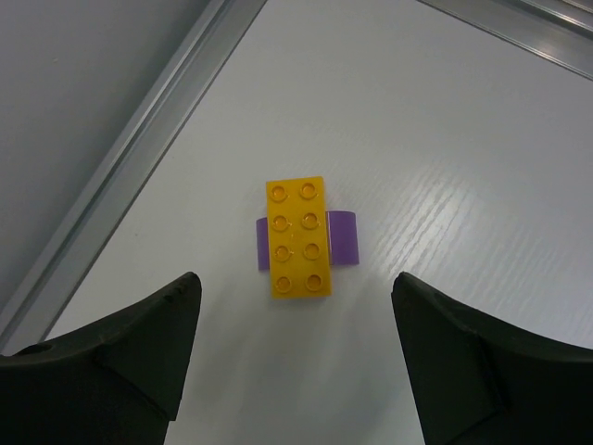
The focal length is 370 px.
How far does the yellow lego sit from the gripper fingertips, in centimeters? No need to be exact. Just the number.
5

